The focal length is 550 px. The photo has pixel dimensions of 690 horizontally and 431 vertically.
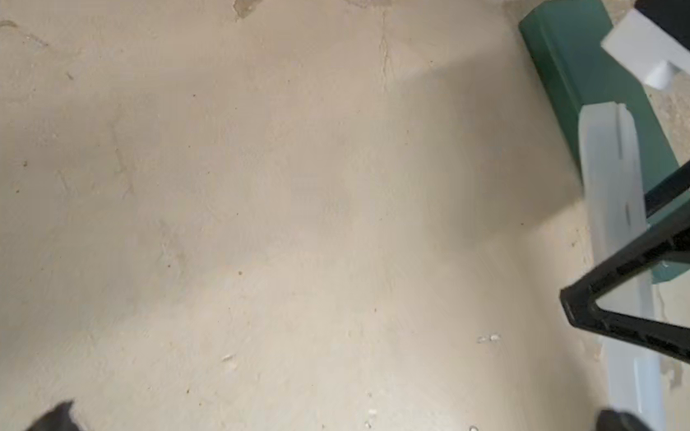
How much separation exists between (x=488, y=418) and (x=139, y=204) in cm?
21.3

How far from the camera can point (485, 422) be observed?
0.318 m

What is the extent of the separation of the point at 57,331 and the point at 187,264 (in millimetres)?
59

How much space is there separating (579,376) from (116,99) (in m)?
0.303

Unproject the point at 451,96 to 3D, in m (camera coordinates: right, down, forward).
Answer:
(0.070, -0.076, 0.361)

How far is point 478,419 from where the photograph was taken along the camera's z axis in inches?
12.45

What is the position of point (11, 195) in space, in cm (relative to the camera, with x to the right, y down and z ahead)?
(-14.8, -1.0, 24.7)

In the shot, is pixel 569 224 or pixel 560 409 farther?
pixel 569 224

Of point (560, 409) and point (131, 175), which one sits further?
point (560, 409)

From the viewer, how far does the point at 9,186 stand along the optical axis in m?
0.247

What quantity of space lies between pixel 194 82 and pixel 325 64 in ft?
0.262

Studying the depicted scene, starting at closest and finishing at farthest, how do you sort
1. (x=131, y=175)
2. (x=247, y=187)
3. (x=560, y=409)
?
(x=131, y=175), (x=247, y=187), (x=560, y=409)

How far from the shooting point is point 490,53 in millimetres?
386

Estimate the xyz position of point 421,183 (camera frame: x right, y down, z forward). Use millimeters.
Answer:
(46, -21, 336)

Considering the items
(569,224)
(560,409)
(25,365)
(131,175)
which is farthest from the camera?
(569,224)

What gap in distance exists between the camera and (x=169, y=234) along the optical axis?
27.1cm

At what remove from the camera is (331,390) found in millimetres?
288

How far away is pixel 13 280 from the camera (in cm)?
24.2

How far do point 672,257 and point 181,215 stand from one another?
22.5 centimetres

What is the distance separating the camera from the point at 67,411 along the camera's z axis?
24.1 centimetres

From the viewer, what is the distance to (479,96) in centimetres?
37.1

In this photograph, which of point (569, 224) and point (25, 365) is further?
point (569, 224)

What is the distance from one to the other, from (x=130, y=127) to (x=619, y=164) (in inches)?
10.03
